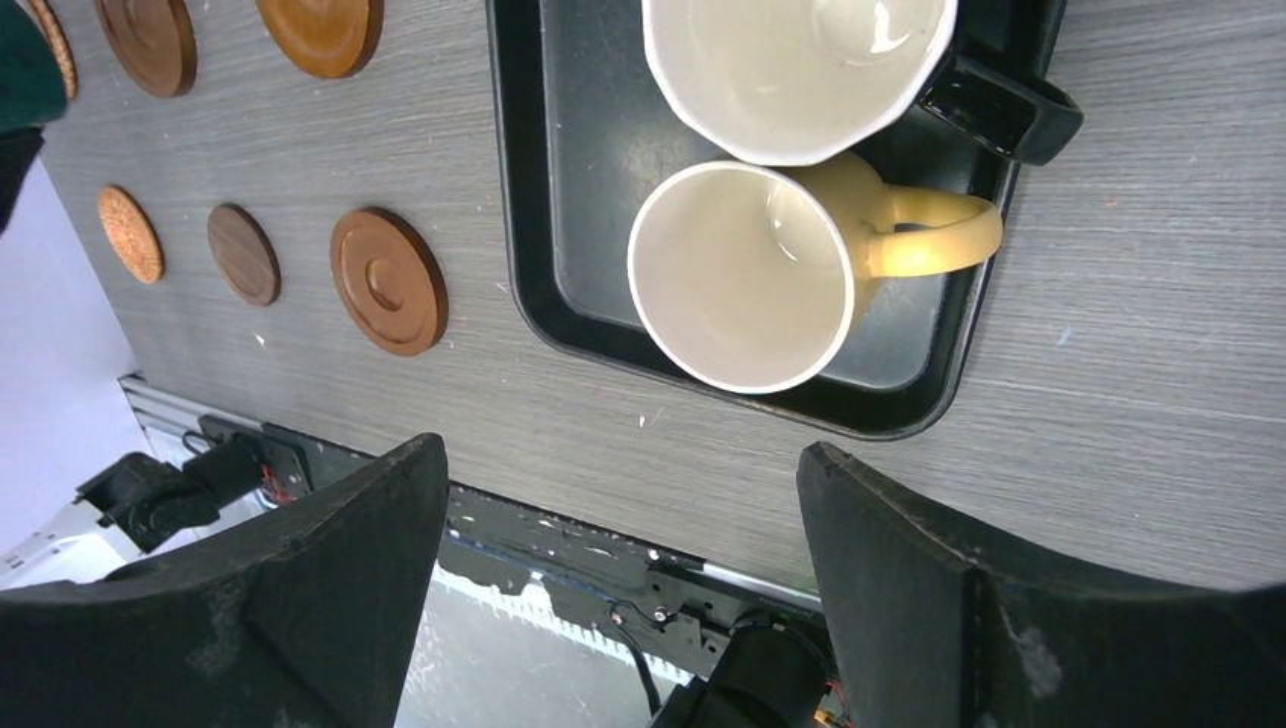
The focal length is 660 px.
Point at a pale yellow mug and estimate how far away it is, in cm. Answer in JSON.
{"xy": [765, 246], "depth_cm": 28.8}
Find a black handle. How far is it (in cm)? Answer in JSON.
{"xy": [1003, 105], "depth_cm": 16.1}
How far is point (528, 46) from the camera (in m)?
0.329
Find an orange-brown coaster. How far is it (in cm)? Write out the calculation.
Pixel: (390, 287)
Endpoints: (353, 211), (422, 349)
Apparent span = sqrt((422 - 353)^2 + (349 - 211)^2) = 154 px
Physical span: about 10.6 cm
Distance = focal length * physical span / apparent span = 660 * 10.6 / 154 = 45.4 cm
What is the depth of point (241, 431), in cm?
71.1
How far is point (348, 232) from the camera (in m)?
0.465
